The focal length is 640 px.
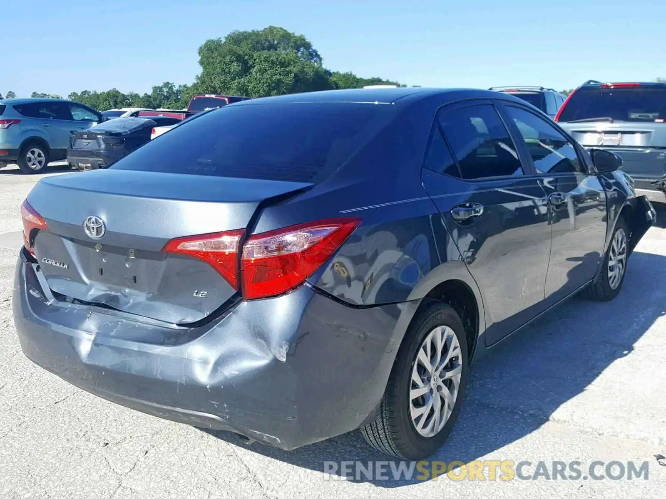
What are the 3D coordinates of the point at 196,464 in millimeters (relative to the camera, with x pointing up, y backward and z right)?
(-968, -2896, -616)

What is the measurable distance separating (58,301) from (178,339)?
2.39 ft

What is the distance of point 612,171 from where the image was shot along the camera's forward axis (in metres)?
4.72

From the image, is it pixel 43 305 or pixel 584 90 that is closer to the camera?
pixel 43 305

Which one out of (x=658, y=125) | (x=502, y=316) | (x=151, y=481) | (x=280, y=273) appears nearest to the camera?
(x=280, y=273)

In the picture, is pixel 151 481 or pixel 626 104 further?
pixel 626 104

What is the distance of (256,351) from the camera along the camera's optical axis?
7.41ft

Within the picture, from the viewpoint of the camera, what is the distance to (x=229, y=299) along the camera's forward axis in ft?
7.65

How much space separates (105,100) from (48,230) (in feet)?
254

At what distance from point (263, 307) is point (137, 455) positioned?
47.5 inches

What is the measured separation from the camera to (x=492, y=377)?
3.83 m

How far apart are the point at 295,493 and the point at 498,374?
66.5 inches

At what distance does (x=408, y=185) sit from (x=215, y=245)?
94 centimetres

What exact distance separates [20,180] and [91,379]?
13098 millimetres

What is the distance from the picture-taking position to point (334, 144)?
2854 millimetres

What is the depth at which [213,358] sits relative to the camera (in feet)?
7.57

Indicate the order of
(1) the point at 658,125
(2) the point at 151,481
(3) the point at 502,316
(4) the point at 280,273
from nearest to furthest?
(4) the point at 280,273
(2) the point at 151,481
(3) the point at 502,316
(1) the point at 658,125

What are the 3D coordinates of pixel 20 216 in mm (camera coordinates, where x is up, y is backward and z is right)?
(488, -9484, -4613)

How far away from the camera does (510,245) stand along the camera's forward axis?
338 cm

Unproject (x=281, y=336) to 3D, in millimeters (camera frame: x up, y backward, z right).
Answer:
(-302, -2236, -179)

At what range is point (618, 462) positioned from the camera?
295cm

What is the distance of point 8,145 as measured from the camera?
47.7ft

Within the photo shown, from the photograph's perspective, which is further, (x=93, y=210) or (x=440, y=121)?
(x=440, y=121)
